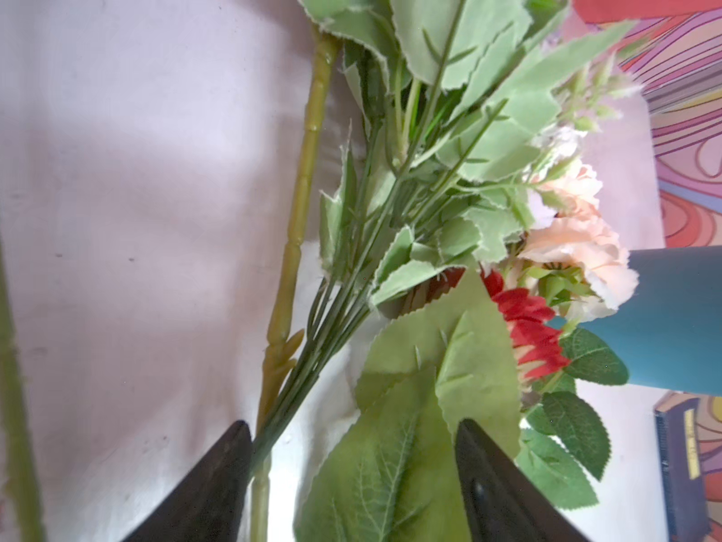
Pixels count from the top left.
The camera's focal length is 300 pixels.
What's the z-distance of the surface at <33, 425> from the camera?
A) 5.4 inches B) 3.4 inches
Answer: B
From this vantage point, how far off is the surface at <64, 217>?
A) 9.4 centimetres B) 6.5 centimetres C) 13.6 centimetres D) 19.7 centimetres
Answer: A
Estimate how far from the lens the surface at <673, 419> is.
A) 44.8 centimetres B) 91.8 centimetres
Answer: A
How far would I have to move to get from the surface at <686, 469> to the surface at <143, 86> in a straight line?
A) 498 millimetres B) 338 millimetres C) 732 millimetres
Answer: C
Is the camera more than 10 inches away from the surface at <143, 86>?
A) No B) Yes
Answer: A
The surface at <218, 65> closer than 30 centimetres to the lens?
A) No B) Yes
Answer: B
